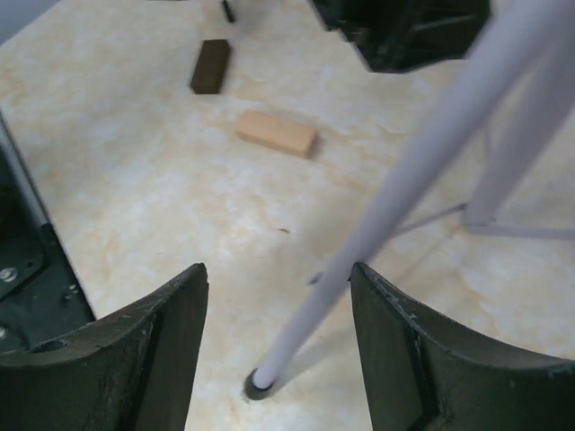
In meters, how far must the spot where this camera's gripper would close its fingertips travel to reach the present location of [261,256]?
0.181

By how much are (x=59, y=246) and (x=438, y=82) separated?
394 millimetres

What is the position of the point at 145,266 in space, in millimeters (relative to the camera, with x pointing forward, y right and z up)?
(352, -129, -46)

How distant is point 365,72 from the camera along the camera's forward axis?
36.8 cm

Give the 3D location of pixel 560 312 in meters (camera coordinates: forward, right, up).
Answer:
(0.263, 0.187, -0.066)

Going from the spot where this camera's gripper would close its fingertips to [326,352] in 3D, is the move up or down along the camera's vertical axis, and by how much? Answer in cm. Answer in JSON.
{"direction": "down", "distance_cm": 8.1}

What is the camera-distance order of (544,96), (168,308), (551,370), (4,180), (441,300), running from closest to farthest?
(551,370) < (168,308) < (544,96) < (441,300) < (4,180)

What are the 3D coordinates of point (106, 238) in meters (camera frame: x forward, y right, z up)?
(0.372, -0.174, -0.022)

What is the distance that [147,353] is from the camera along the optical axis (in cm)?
8.3

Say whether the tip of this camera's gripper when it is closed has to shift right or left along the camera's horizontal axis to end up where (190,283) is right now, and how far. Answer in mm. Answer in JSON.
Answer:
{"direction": "left", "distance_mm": 26}

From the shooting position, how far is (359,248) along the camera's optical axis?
159 millimetres

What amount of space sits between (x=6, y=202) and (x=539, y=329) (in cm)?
49.0

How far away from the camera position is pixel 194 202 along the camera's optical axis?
36.3 cm

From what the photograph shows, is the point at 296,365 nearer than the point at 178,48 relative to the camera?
Yes

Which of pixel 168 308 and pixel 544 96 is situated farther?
pixel 544 96

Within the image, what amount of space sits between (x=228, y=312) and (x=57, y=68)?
0.385m

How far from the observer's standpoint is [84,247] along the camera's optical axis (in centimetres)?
37.4

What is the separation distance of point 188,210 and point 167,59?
0.191 m

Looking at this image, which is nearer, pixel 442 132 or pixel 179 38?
pixel 442 132

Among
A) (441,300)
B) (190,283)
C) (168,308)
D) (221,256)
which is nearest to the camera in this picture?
(168,308)

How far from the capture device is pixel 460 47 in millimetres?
196

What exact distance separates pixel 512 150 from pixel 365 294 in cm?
14.1

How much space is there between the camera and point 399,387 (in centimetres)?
8.8

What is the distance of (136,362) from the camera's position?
0.077m

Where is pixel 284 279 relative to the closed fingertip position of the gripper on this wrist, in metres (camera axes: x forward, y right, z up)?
(0.168, 0.001, -0.031)

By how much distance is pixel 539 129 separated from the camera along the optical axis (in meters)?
0.186

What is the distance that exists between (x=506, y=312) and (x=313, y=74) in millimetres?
267
